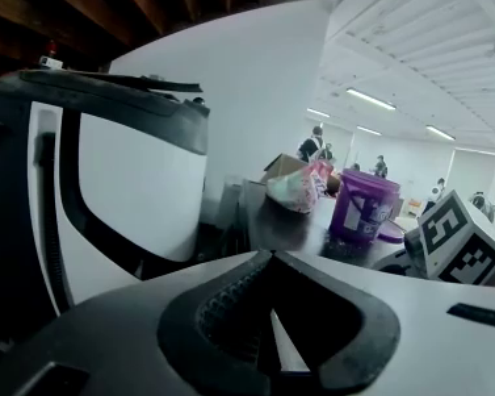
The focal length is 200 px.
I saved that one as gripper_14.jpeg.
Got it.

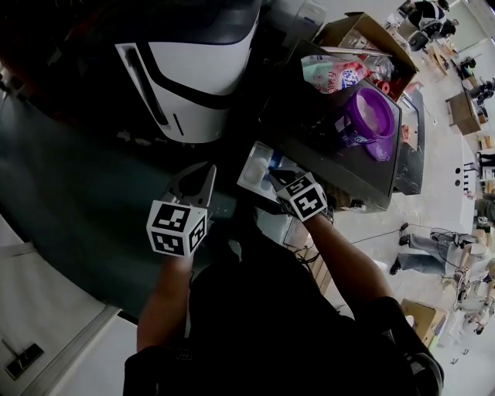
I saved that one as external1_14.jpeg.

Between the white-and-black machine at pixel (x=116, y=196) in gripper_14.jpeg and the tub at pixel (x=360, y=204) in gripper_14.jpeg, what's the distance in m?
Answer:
0.538m
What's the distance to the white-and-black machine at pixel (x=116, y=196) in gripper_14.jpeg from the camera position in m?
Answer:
0.366m
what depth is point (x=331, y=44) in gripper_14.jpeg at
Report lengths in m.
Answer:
1.902m
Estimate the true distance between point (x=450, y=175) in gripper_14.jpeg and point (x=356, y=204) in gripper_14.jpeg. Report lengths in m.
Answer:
5.612m
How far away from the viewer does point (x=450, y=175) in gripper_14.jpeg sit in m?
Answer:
3.481m
